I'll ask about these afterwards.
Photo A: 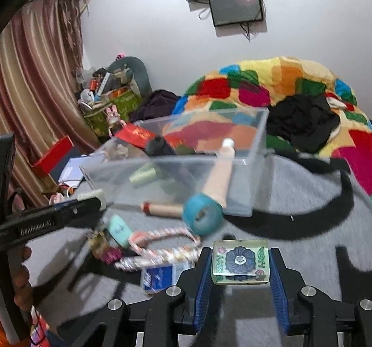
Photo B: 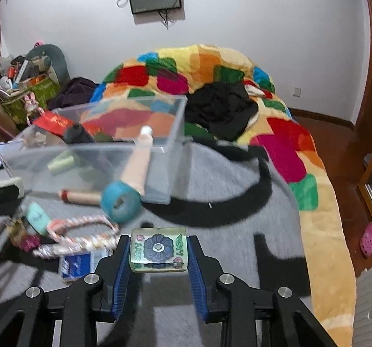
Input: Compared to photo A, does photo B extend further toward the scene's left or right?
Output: right
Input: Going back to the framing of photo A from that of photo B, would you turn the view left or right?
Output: left
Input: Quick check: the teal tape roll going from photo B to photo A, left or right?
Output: right
